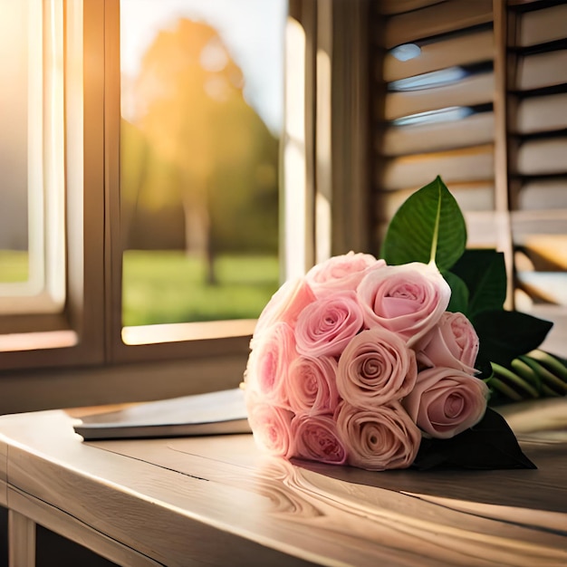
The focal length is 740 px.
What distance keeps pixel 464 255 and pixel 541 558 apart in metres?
0.42

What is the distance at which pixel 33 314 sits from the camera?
3.89 feet

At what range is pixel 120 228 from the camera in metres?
1.24

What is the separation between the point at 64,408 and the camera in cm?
118

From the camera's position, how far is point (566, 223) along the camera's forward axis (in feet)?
4.53

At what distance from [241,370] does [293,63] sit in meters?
0.69

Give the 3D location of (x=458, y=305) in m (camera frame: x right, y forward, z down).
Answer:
(0.18, 0.75, 0.02)

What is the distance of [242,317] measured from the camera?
1580mm

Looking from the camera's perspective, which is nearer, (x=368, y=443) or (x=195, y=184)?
(x=368, y=443)

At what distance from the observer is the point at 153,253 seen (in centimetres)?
150

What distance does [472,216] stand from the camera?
153cm

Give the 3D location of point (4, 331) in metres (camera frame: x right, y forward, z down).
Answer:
(-0.44, 1.16, 0.08)

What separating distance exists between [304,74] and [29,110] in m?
0.62

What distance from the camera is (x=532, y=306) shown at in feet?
4.73

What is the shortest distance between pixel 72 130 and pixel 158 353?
0.40 meters

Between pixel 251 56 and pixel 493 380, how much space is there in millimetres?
956

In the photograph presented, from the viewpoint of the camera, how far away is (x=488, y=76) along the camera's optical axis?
4.91 ft

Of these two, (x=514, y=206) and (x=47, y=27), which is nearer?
(x=47, y=27)

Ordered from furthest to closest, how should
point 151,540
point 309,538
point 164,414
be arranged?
point 164,414, point 151,540, point 309,538

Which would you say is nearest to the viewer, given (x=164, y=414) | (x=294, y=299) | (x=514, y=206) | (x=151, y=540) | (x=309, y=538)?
(x=309, y=538)

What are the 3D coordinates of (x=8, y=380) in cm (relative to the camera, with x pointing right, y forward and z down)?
(-41, 112, 15)

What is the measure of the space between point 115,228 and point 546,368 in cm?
71
